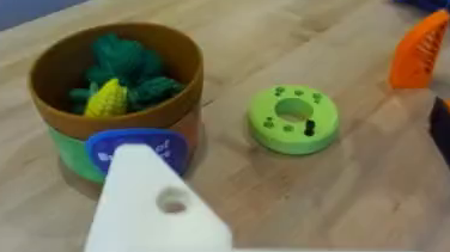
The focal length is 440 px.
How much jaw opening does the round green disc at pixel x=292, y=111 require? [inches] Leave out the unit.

3.3

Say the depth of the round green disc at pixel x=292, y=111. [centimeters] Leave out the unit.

44.7

